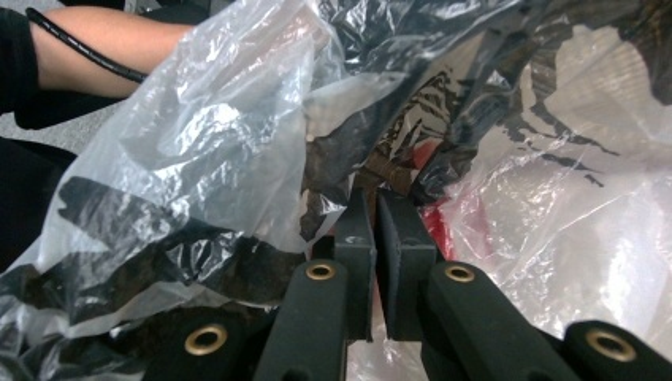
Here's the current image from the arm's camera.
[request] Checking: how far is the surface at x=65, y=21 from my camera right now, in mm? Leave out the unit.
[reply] 343
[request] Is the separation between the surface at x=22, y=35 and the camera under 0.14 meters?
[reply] No.
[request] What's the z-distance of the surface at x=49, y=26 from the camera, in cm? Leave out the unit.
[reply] 33.2
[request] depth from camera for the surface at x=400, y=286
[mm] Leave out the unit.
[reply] 78
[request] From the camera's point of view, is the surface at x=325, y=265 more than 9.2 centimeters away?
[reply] No.
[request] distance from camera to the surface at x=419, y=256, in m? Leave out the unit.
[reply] 0.076
